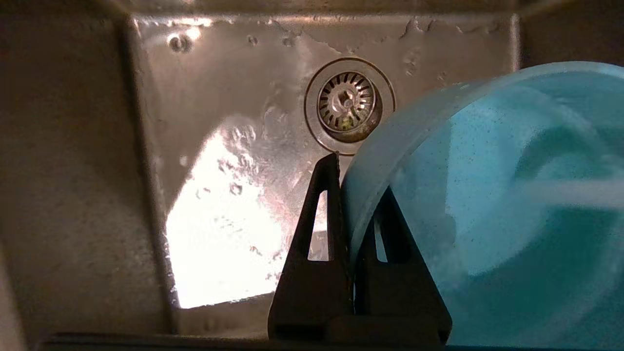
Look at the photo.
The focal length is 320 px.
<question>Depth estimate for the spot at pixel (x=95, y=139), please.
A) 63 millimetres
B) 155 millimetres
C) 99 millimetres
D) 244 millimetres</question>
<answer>D)</answer>
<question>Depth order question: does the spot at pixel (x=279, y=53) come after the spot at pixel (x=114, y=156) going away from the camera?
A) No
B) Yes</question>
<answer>B)</answer>
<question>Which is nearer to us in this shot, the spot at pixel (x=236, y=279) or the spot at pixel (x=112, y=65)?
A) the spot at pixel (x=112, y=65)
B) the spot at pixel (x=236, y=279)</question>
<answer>A)</answer>
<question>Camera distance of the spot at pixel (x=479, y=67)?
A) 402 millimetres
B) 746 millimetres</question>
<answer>A)</answer>
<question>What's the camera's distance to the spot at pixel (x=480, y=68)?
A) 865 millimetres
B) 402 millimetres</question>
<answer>B)</answer>
